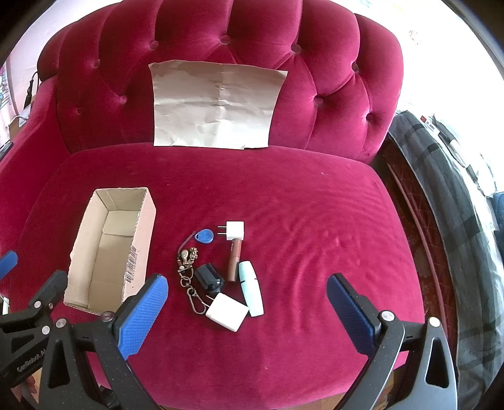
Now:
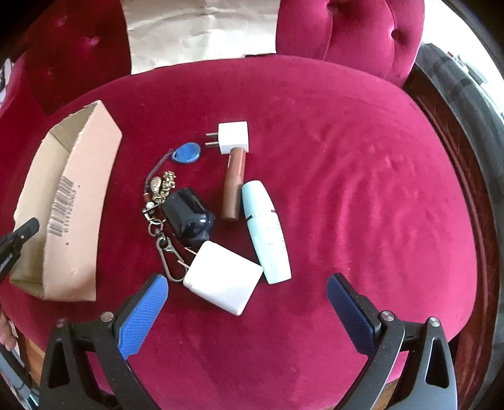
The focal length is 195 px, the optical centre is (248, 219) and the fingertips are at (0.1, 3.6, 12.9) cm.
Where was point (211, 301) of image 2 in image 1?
[219, 323]
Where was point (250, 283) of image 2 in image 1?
[242, 315]
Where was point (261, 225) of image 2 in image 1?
[248, 286]
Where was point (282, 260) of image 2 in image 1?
[259, 304]
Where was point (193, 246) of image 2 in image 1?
[211, 295]
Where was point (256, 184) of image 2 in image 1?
[247, 263]
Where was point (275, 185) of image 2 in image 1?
[258, 262]
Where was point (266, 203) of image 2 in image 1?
[252, 274]
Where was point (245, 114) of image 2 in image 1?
[243, 210]
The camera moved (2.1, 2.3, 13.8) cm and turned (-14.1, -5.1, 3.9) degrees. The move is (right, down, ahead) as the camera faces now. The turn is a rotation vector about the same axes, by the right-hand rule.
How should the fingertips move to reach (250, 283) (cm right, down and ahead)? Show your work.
Same point in image 1: (242, 315)
Lens distortion: too large to triangulate
Depth by eye ≈ 13.7 cm
Right of the camera ≈ 0.1 cm
Down from the camera ≈ 4.7 cm
Offset = (right, down, depth) − fingertips = (0.1, 4.7, 13.7) − (0.1, 3.6, 12.9) = (0.0, 1.1, 0.8) cm
Would the fingertips close on that exact spot? maybe
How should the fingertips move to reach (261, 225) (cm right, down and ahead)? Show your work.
Same point in image 1: (248, 286)
Lens distortion: too large to triangulate
Depth by eye ≈ 15.6 cm
Right of the camera = (x − centre x) × depth ÷ focal length = (261 − 248) × 15.6 ÷ 195 = 1.0 cm
Down from the camera = (y − centre y) × depth ÷ focal length = (225 − 219) × 15.6 ÷ 195 = 0.5 cm
Offset = (right, down, depth) − fingertips = (1.0, 0.5, 15.6) − (0.1, 3.6, 12.9) = (0.9, -3.1, 2.7) cm
Would the fingertips close on that exact spot? no
